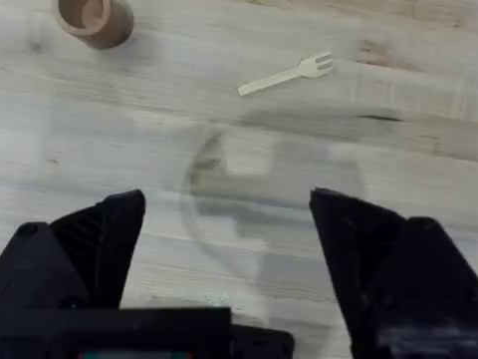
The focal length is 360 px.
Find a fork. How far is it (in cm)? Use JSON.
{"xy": [313, 68], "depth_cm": 41.2}
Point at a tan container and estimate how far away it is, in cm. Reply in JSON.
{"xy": [96, 30], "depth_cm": 35.9}
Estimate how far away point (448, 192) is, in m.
0.43
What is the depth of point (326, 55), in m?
0.41
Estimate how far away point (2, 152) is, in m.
0.43
